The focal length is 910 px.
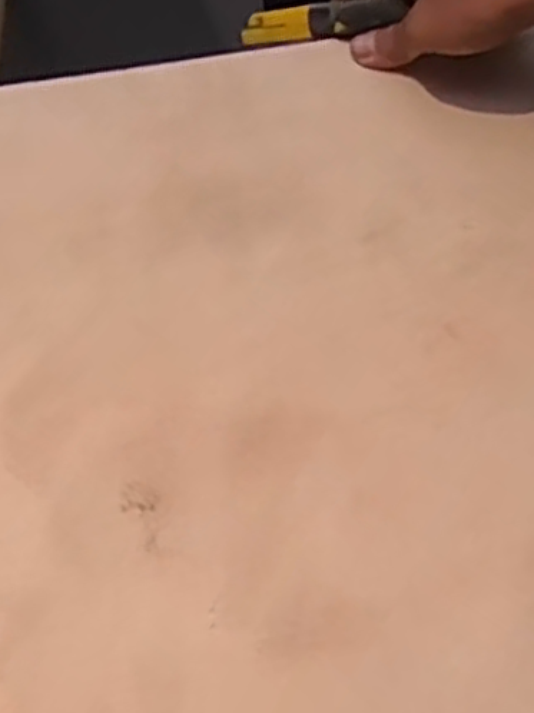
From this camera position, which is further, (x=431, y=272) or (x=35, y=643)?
(x=431, y=272)

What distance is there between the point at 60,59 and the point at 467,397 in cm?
182.3

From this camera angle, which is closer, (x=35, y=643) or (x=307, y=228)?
(x=35, y=643)

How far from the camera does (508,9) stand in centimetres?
41.6

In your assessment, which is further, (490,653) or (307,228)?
(307,228)

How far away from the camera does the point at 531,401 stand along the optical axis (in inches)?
18.57

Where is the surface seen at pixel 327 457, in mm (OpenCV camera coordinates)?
(29, 47, 451)

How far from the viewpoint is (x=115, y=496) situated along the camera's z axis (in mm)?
434

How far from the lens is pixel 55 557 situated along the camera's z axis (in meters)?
0.426

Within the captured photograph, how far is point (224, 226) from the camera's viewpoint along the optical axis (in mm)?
471

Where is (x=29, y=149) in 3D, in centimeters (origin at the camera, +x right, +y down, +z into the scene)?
(-12.0, -10.4, 45.0)

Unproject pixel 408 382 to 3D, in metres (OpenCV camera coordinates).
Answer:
(0.072, 0.012, 0.468)

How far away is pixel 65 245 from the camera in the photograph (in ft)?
1.469

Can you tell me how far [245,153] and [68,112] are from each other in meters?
0.095

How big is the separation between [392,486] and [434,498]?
0.021m

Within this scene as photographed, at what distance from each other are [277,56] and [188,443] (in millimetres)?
210

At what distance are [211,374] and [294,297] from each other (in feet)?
0.200

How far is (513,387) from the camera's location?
18.64 inches

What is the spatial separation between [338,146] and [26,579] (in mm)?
263

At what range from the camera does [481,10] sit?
0.421 m

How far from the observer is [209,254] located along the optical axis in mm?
467
